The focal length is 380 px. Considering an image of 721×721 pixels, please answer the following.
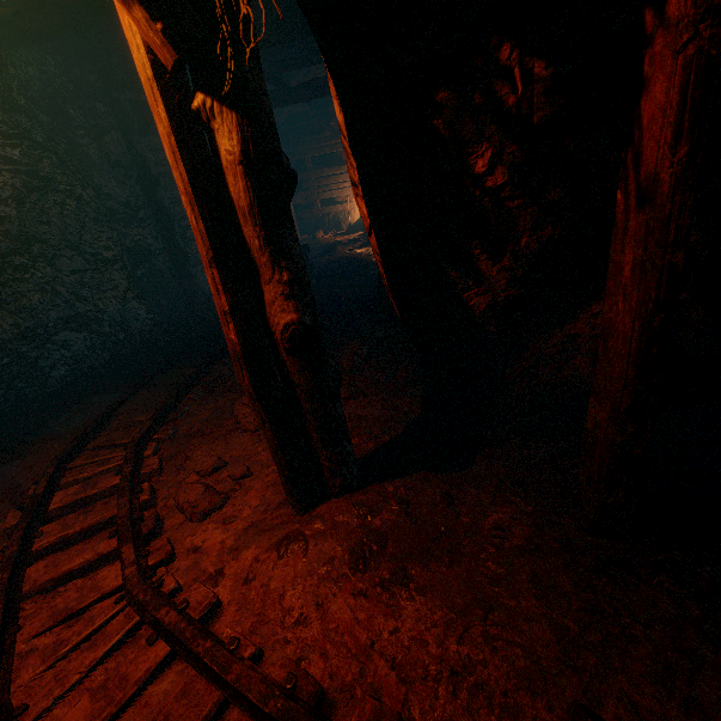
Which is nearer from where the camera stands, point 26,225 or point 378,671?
point 378,671

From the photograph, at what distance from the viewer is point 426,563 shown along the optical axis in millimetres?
2287

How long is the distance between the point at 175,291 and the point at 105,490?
5.59 meters

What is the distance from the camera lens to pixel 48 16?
4.86 m

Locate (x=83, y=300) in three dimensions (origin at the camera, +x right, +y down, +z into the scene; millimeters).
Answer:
(-4398, -953, 6098)

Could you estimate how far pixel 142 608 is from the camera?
7.27ft

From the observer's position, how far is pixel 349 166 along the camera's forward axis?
2737 mm

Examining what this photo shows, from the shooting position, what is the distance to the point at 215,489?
3178 mm

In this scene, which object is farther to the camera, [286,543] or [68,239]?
[68,239]

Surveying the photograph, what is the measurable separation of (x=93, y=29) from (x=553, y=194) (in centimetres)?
720

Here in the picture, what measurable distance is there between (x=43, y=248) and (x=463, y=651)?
7078mm

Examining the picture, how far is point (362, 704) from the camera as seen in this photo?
1647 mm

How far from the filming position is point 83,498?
10.7 ft

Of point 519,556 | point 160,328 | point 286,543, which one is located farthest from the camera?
point 160,328

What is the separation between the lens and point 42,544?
2.83 metres

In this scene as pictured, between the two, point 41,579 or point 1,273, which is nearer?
point 41,579

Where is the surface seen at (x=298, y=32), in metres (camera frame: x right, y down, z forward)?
(-0.97, -5.13, 5.98)

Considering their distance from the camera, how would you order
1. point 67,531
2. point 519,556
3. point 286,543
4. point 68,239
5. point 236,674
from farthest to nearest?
1. point 68,239
2. point 67,531
3. point 286,543
4. point 519,556
5. point 236,674

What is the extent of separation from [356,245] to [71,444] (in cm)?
972

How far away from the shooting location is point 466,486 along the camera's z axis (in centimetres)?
279

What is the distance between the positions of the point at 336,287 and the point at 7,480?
19.0 ft

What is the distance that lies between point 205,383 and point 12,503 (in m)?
2.09

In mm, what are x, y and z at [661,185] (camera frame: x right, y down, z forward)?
(1077, -625, 1358)
